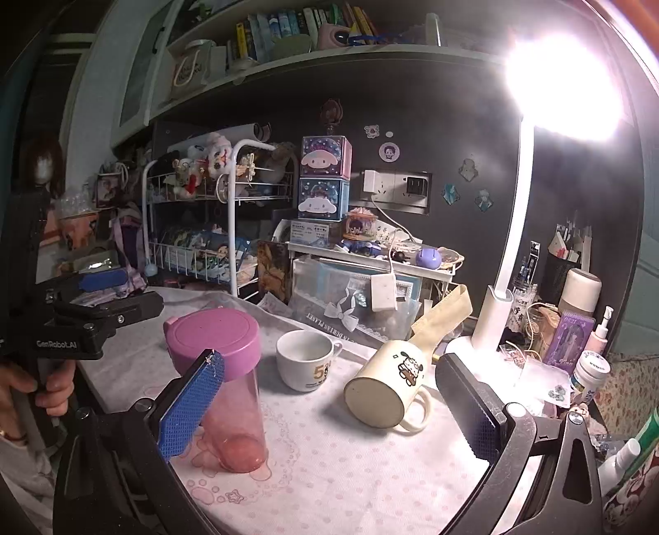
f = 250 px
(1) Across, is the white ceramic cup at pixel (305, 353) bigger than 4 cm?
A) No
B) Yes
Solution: B
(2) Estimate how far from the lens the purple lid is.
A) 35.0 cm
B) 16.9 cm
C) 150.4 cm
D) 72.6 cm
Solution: B
